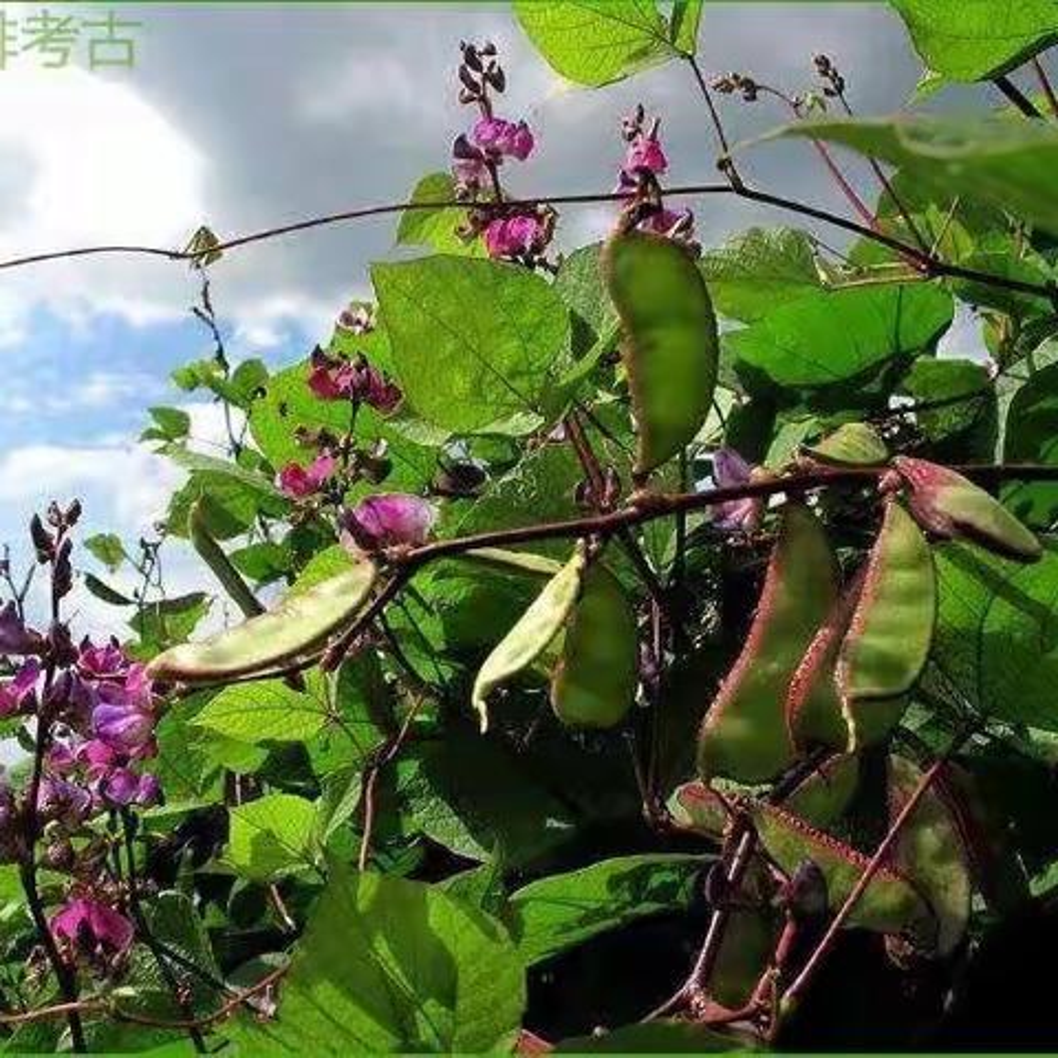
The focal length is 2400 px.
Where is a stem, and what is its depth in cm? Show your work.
Position in the image: (871, 869)
Endpoints: (783, 1006), (964, 728)
Apparent size = √((964 - 783)² + (1006 - 728)²) = 332 px
True size ≈ 8.1 cm
Distance = focal length · true size / apparent size = 2400 · 8.1 / 332 = 58.6 cm
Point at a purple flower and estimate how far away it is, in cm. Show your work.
Position in the image: (386, 521)
Endpoints: (342, 530), (435, 512)
Apparent size = √((435 - 342)² + (530 - 512)²) = 95 px
True size ≈ 2.8 cm
Distance = focal length · true size / apparent size = 2400 · 2.8 / 95 = 70.7 cm
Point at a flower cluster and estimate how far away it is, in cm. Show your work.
Position in the image: (488, 164)
Endpoints: (470, 45), (514, 258)
Apparent size = √((514 - 470)² + (258 - 45)²) = 217 px
True size ≈ 9.4 cm
Distance = focal length · true size / apparent size = 2400 · 9.4 / 217 = 104.0 cm
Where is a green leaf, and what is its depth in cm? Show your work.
Position in the image: (395, 977)
Endpoints: (243, 1026), (521, 966)
Apparent size = √((521 - 243)² + (1026 - 966)²) = 284 px
True size ≈ 6.9 cm
Distance = focal length · true size / apparent size = 2400 · 6.9 / 284 = 58.3 cm
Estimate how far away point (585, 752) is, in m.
0.807
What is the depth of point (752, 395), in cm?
86.9
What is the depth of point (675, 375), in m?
0.591
